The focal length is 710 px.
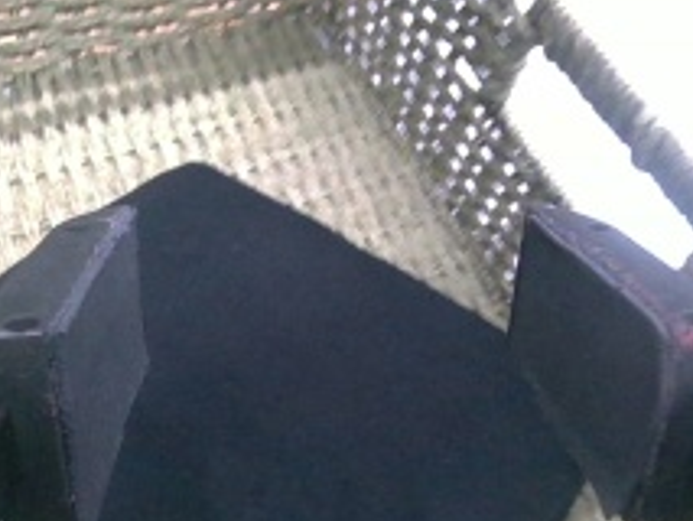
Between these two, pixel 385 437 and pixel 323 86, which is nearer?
pixel 385 437

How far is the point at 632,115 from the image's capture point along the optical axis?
0.638 ft

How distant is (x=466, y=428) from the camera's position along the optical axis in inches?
8.89

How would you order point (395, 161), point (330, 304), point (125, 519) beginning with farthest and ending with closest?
1. point (395, 161)
2. point (330, 304)
3. point (125, 519)

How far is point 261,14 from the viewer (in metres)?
0.355

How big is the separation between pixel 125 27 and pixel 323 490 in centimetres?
23.3

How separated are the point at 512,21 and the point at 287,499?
16.2cm

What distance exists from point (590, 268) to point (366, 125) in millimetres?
245

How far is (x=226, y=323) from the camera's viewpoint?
228 millimetres

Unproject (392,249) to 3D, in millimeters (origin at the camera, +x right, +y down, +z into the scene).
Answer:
(18, -4, 294)

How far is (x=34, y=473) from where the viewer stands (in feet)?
0.251

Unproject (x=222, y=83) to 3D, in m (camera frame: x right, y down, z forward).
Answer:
(-0.059, -0.083, 0.335)

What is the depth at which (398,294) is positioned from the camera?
0.808 feet

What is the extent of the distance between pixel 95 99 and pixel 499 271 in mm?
194

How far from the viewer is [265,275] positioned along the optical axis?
0.241m

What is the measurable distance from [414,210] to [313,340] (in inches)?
3.81

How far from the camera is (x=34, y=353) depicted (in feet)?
0.241

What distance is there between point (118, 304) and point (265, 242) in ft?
0.495

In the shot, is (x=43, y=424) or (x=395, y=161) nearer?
(x=43, y=424)

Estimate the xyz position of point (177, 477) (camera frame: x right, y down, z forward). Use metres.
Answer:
(-0.049, 0.062, 0.197)

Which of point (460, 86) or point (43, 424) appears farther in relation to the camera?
point (460, 86)

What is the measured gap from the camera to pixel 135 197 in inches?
9.86

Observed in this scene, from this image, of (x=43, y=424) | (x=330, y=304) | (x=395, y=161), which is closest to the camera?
(x=43, y=424)
